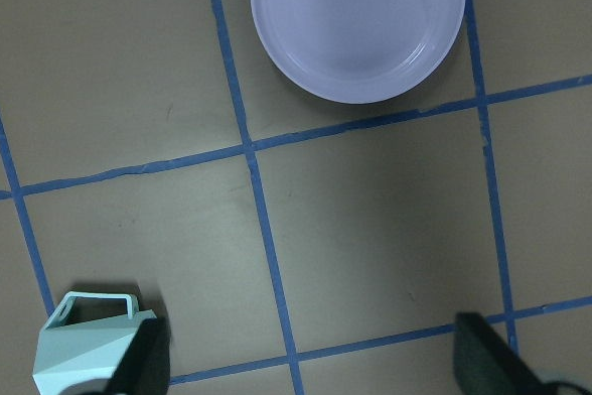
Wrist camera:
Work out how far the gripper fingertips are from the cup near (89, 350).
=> Approximately 35.5 cm.
